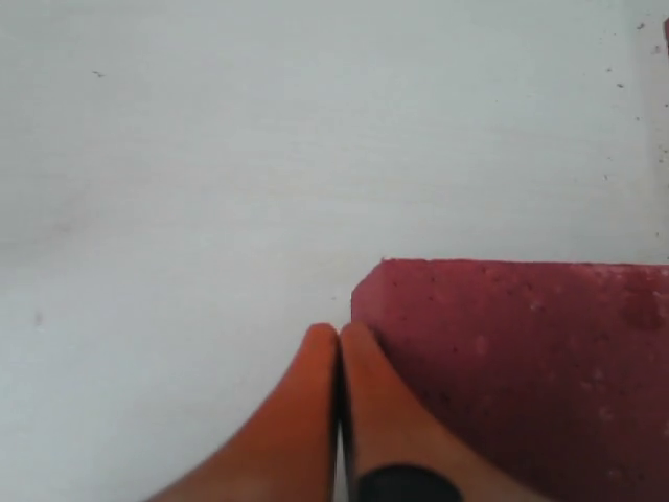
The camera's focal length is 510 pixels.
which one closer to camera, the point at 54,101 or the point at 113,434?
The point at 113,434.
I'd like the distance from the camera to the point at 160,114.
172 mm.
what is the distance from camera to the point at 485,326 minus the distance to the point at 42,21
-64 mm.
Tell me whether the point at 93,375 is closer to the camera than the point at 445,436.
No.
